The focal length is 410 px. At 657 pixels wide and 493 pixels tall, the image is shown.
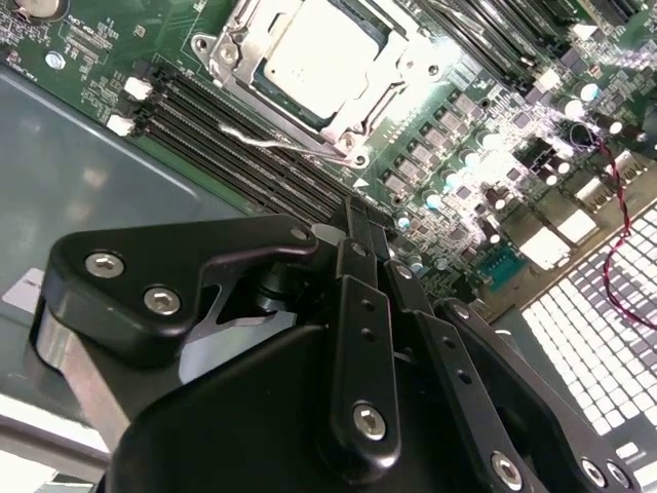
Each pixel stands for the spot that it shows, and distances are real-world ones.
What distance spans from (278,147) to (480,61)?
0.346 ft

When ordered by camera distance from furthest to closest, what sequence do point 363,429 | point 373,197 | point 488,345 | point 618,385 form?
point 373,197 > point 618,385 > point 488,345 > point 363,429

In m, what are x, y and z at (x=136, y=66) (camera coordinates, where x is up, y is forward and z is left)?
(0.077, 0.176, 0.083)

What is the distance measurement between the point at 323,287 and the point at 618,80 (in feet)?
0.63

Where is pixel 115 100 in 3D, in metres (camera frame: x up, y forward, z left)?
(0.071, 0.199, 0.104)

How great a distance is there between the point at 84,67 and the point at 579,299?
264 millimetres

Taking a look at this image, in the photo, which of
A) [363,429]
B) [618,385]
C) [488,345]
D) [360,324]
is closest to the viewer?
[363,429]

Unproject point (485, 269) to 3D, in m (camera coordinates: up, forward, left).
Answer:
(-0.016, 0.250, -0.097)

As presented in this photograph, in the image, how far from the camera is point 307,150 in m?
0.21

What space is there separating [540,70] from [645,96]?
0.217ft

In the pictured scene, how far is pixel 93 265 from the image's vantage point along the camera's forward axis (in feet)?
0.24

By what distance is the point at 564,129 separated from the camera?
210mm

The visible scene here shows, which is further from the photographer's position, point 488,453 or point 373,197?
point 373,197

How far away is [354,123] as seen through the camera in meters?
0.20

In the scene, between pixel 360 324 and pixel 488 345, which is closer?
pixel 360 324

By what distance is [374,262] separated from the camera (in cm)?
12.3

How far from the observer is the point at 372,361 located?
78mm

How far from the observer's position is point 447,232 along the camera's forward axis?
0.786 ft

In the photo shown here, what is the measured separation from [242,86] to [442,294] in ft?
0.56

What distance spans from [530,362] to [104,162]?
0.772 feet

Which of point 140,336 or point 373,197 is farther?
point 373,197

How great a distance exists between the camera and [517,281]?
0.23 m

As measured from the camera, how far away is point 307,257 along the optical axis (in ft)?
0.36
